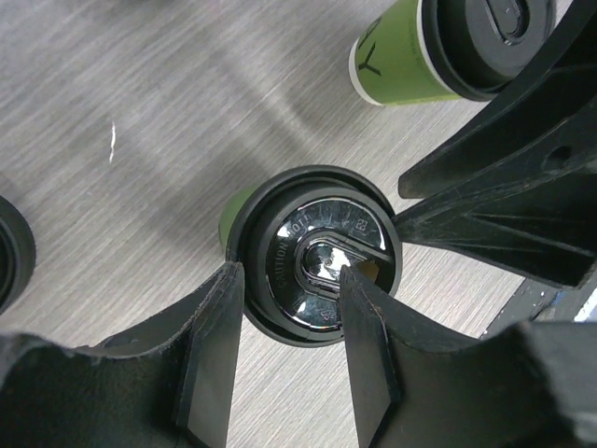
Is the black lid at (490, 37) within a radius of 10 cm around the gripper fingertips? Nope.
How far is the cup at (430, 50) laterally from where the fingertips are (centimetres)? 8 right
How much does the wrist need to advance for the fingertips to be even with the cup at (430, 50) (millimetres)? 118
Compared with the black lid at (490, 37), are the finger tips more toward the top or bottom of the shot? Bottom.
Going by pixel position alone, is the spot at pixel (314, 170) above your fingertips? Yep.
